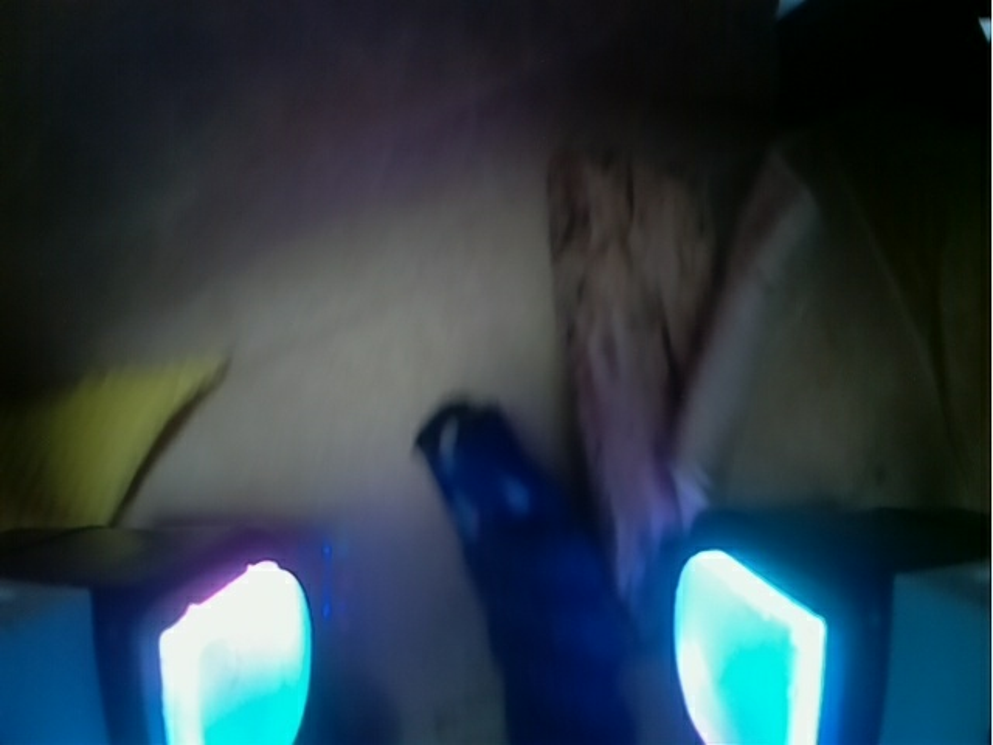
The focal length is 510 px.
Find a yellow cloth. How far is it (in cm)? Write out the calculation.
Pixel: (78, 446)
Edge pixels: (103, 375), (120, 506)
Size in pixels = sqrt((120 - 103)^2 + (506 - 375)^2) = 132 px
Physical size ≈ 2.0 cm
Distance = focal length * physical size / size in pixels = 510 * 2.0 / 132 = 7.7 cm
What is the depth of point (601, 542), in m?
0.075
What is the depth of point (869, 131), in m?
0.078
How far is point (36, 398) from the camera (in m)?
0.072
